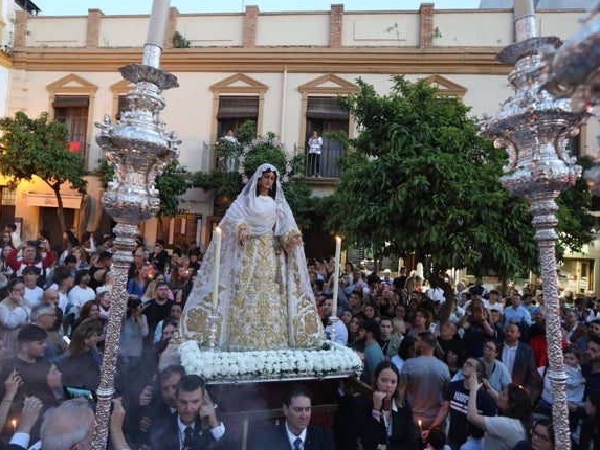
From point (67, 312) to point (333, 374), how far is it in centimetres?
314

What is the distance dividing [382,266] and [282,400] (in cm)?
1193

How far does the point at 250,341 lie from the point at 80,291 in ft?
9.21

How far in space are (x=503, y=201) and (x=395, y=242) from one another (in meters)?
1.39

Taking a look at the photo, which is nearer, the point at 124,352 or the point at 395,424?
the point at 395,424

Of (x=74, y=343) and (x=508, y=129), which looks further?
(x=74, y=343)

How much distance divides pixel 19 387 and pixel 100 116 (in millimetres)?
13371

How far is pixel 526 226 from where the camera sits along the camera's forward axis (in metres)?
6.24

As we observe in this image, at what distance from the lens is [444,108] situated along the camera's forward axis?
709 cm

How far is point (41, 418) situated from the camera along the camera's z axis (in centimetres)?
262

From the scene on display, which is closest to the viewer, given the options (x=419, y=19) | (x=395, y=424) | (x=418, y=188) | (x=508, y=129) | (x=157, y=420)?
(x=508, y=129)

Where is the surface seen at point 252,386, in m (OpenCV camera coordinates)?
(-0.30, 1.04, 3.33)

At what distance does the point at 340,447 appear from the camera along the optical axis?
3282 millimetres

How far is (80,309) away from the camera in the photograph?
5.03m

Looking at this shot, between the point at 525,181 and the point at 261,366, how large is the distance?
6.28ft

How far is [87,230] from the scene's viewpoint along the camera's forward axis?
14.8m

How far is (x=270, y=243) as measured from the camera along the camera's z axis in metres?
3.97

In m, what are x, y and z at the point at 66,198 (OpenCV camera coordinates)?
(-6.60, -0.75, 14.53)

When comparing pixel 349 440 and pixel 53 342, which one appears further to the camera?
pixel 53 342

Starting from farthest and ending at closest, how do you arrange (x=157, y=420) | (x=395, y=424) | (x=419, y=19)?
(x=419, y=19)
(x=395, y=424)
(x=157, y=420)

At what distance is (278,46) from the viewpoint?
14.5 meters

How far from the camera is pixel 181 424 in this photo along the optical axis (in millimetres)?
2707

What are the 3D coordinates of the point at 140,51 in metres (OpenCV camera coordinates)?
(-4.52, -4.92, 14.69)
